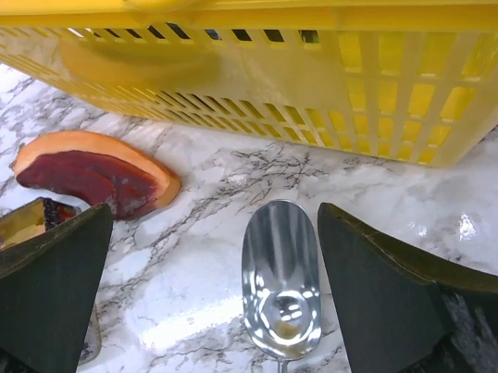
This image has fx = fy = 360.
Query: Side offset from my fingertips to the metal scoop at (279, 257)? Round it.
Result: Approximately 4 cm right.
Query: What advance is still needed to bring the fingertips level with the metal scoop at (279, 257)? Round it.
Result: Estimated 4 cm.
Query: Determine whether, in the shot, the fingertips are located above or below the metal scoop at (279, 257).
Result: In the shot, the fingertips are above the metal scoop at (279, 257).
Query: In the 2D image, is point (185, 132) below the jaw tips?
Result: No.
